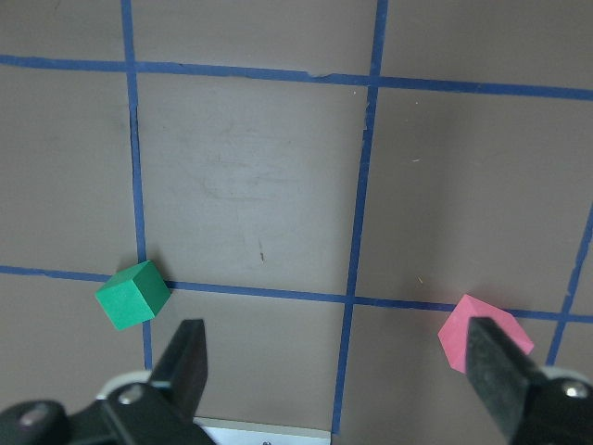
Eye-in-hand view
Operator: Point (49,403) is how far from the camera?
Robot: 9.8 centimeters
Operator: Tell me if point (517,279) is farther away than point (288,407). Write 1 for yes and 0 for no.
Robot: 0
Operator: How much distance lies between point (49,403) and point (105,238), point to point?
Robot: 42.8 centimeters
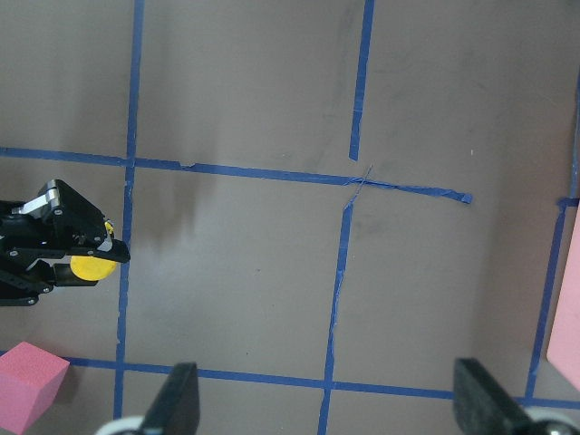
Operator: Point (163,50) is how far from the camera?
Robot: 44.6 centimeters
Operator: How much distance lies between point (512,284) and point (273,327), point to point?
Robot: 27.5 centimeters
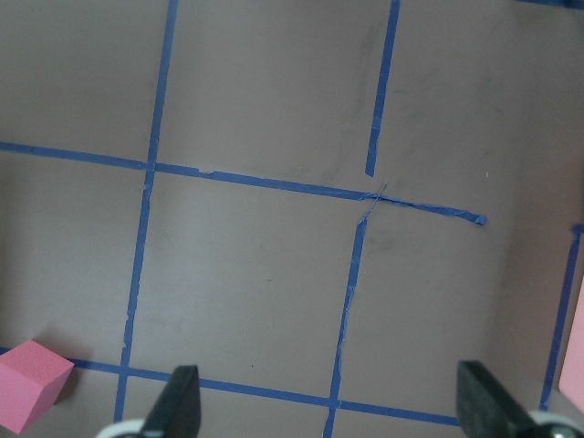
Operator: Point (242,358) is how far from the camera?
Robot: 48.2 centimeters
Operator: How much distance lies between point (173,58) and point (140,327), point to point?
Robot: 30.4 centimeters
